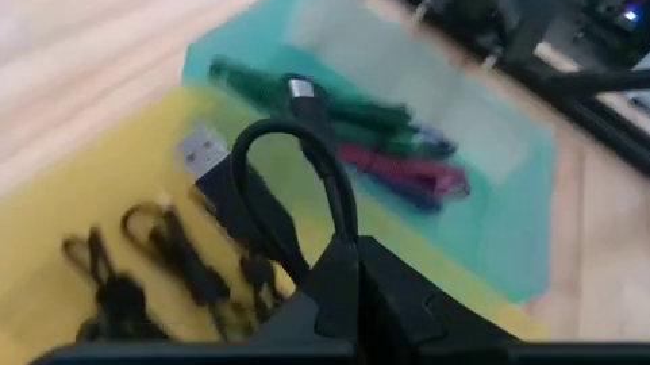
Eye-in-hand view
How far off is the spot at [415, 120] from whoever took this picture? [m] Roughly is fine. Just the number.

0.42

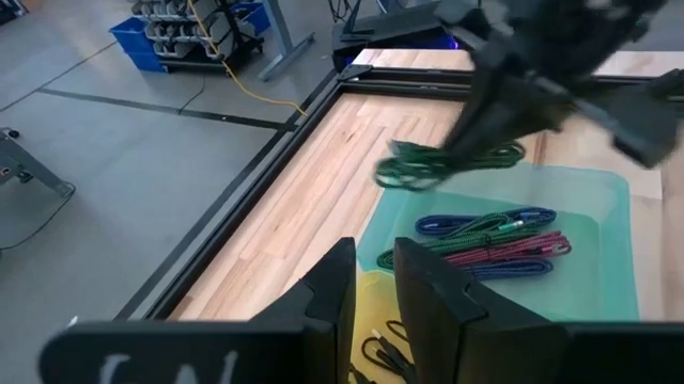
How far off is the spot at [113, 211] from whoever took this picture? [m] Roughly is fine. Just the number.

2.05

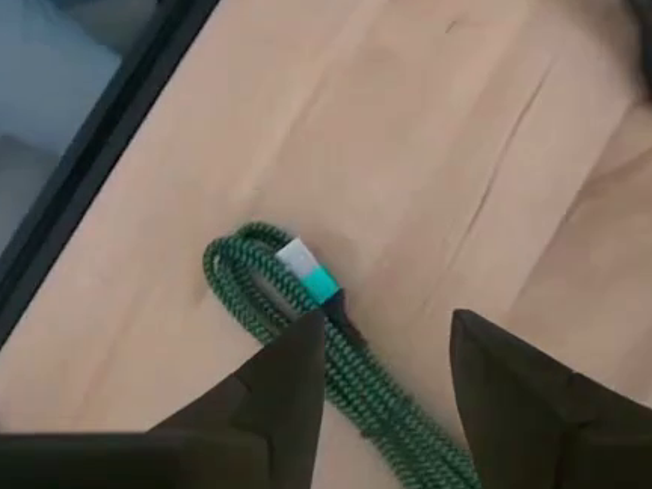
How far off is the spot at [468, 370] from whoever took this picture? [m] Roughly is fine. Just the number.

0.09

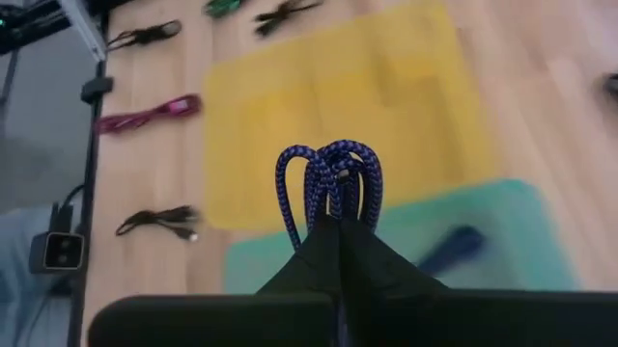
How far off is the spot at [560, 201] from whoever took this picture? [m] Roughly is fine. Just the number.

0.27

